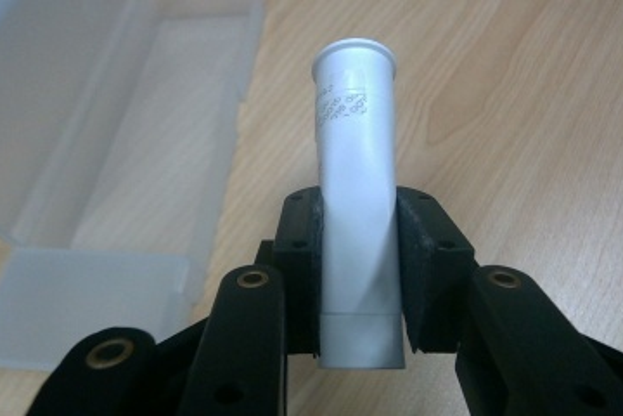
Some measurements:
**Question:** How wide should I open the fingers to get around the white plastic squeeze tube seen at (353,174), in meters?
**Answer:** 0.020 meters

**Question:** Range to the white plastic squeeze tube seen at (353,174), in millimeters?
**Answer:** 100 millimeters

